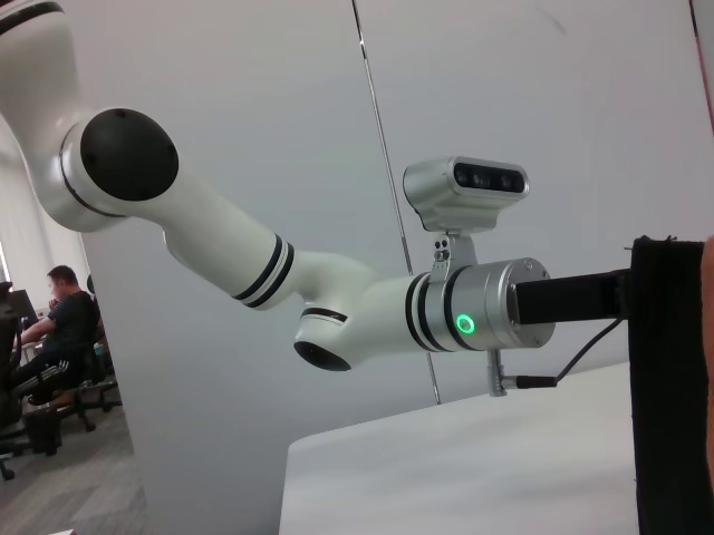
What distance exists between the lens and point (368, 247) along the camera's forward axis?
835mm

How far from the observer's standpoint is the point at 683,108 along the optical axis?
84.3cm

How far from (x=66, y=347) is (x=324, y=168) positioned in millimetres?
3123

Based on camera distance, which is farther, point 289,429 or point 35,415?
point 35,415

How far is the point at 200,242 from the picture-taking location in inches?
18.08

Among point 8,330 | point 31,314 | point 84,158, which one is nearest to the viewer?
point 84,158

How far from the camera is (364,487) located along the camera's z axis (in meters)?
0.649

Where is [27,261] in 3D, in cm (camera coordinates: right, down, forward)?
(-214.9, -5.1, 434.8)

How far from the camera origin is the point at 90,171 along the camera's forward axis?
41.0 centimetres

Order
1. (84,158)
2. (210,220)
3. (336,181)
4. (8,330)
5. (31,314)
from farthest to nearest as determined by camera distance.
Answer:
(31,314)
(8,330)
(336,181)
(210,220)
(84,158)

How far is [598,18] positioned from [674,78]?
0.394 feet

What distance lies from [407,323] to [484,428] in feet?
1.048

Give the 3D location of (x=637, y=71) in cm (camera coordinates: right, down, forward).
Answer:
(33.5, -24.3, 83.6)

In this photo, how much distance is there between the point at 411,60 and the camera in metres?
0.822

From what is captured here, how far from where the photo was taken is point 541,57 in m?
0.829

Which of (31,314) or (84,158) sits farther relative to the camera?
(31,314)

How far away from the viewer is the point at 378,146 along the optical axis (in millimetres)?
826

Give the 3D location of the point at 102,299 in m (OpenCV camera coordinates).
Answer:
(-0.323, 0.037, 0.837)

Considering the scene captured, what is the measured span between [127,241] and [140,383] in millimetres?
177

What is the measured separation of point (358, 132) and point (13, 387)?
10.524ft

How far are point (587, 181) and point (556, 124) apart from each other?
8.0 centimetres

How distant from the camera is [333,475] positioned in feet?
2.287

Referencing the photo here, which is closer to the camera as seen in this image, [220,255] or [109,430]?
[220,255]
